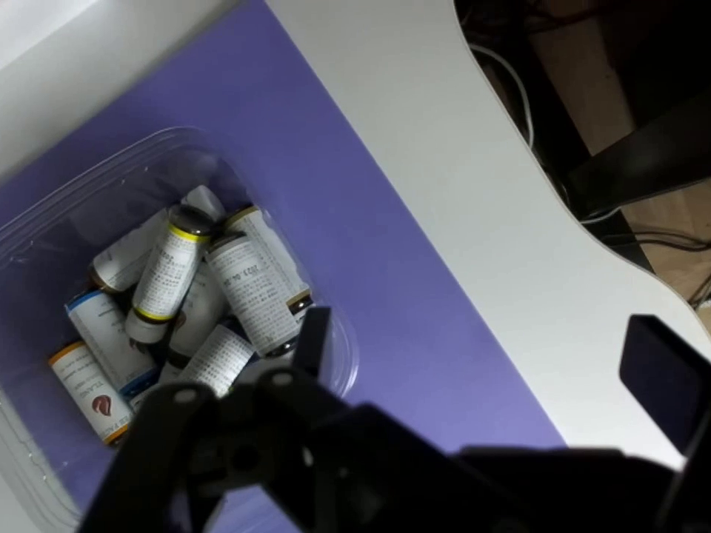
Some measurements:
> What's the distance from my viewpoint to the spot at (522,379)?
11.7 inches
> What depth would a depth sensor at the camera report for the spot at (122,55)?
12.9 inches
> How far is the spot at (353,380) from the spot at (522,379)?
3.7 inches
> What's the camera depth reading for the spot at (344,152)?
12.2 inches
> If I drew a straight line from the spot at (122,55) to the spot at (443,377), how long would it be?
10.4 inches
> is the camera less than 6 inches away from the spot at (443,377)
nope
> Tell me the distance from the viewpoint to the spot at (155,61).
12.8 inches
